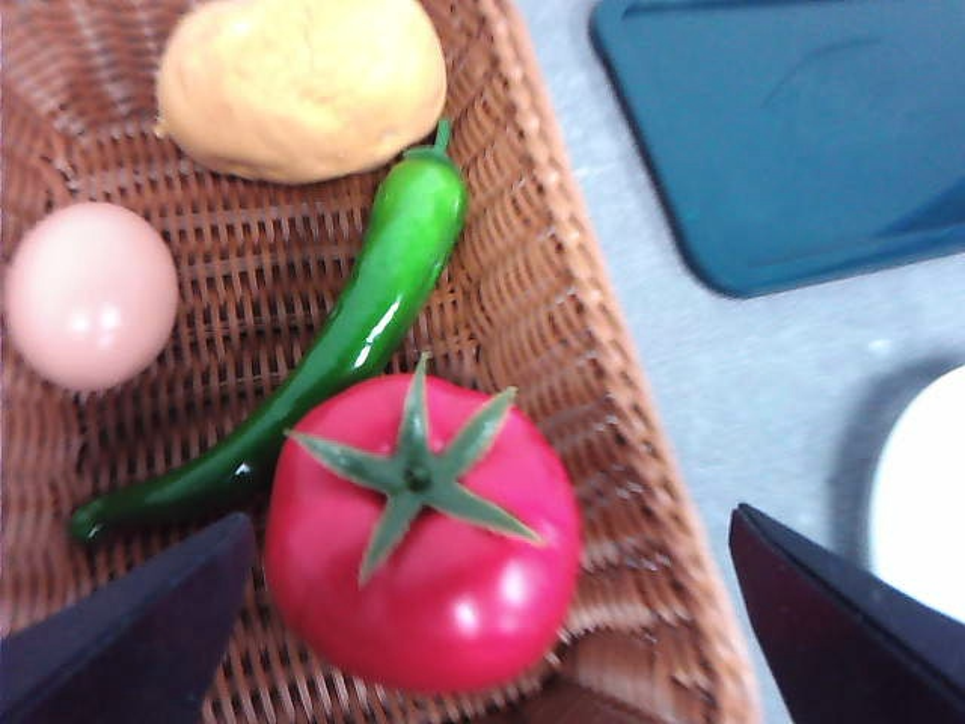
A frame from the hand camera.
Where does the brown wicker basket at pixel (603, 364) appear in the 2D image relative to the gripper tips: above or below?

Above

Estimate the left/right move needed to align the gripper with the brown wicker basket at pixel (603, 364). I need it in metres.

Right 0.031 metres

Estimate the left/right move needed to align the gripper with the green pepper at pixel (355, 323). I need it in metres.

Left 0.044 metres

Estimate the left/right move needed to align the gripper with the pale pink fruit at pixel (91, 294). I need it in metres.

Left 0.112 metres

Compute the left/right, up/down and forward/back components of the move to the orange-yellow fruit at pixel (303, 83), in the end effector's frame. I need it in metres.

Left 0.058 metres, up 0.077 metres and forward 0.116 metres

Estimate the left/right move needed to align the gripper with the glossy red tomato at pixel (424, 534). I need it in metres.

Left 0.016 metres

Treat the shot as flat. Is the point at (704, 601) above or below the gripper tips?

Below

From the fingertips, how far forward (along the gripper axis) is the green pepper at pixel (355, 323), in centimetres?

Roughly 9.7 centimetres

